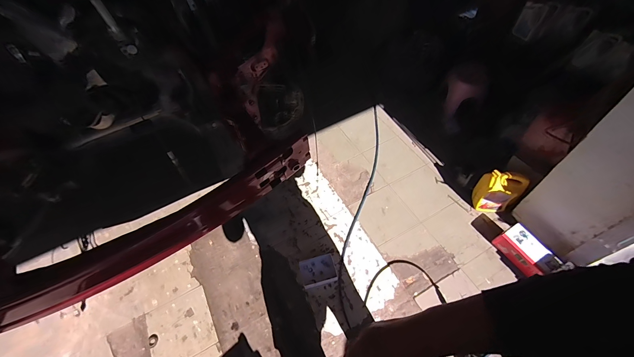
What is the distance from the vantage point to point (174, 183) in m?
1.598

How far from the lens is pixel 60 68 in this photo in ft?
3.848

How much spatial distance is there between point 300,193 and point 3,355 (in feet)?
5.329

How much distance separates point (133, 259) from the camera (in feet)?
4.347

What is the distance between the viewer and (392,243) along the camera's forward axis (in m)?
1.585

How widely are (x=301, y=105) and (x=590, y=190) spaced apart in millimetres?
1378

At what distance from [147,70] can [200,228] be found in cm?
76.4

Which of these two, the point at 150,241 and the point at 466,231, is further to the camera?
the point at 466,231

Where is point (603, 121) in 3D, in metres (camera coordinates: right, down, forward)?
(1.067, -0.211, 1.066)

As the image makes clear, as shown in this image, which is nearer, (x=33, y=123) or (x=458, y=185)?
(x=33, y=123)

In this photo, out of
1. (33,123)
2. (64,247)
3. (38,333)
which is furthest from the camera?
(64,247)

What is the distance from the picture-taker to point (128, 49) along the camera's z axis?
3.466ft

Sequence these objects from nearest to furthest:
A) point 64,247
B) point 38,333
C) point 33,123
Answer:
point 33,123 < point 38,333 < point 64,247

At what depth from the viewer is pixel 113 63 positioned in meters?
1.230

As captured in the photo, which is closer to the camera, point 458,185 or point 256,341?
point 256,341

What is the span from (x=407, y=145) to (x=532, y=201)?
0.781 meters

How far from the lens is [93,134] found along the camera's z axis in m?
1.321

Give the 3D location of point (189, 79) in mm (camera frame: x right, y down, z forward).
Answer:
(-587, -454, 1313)

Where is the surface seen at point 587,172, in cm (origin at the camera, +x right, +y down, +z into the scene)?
(113.4, -2.6, 119.6)

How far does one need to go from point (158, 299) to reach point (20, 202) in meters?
0.730

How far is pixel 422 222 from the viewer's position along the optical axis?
5.351 feet

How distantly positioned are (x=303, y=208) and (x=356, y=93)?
0.966m

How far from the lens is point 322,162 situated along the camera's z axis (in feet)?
6.370
